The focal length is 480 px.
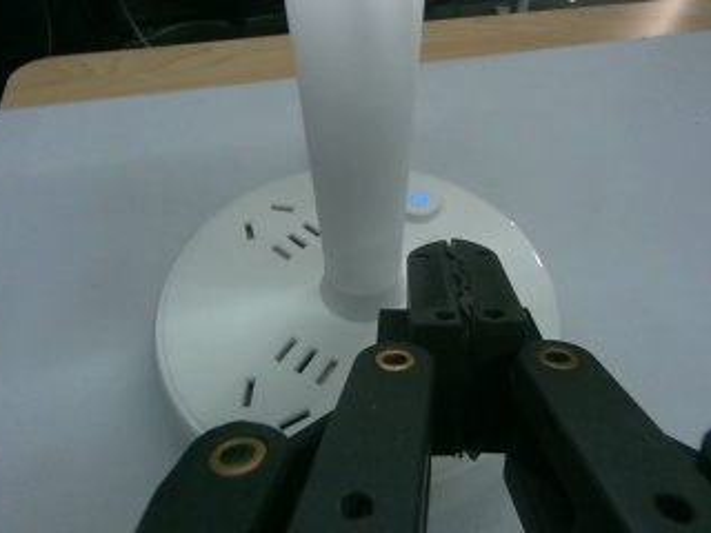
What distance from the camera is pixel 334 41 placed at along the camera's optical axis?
0.252 feet

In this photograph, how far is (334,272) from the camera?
126mm

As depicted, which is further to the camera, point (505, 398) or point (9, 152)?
point (9, 152)

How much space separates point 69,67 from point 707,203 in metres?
0.377

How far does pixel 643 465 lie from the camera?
4.8 cm

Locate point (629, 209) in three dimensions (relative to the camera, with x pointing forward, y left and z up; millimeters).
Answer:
(200, -120, 25)

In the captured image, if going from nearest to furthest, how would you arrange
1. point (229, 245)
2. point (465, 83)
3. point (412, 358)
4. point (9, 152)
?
point (412, 358), point (229, 245), point (9, 152), point (465, 83)

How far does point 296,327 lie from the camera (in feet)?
0.443

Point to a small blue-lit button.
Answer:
(416,203)

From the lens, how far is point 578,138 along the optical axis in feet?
0.767

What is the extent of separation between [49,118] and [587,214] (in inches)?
10.27

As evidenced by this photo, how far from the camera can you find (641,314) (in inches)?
6.55

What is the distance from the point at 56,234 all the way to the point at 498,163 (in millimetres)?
190

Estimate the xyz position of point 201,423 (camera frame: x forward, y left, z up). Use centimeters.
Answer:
(12.0, 3.7, -3.8)

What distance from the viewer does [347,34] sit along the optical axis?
0.076 m

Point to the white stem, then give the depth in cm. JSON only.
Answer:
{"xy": [361, 143], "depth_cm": 9.1}

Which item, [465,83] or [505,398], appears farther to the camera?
[465,83]

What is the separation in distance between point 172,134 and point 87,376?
127mm

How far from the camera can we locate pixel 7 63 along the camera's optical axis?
1218 mm
